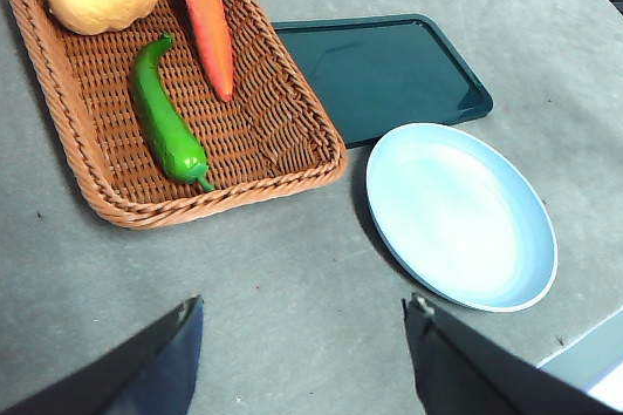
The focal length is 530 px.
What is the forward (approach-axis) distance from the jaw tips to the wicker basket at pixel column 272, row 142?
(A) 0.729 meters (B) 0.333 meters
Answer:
(B)
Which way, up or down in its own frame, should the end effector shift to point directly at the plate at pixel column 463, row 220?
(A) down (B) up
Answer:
(A)
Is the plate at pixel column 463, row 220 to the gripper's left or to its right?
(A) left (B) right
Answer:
(B)
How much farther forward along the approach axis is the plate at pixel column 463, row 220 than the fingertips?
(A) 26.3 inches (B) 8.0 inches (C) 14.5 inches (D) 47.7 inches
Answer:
(C)
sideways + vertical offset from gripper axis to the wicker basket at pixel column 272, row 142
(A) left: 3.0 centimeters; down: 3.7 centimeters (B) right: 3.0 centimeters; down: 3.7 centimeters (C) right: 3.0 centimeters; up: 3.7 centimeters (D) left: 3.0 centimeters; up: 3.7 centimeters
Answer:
(A)
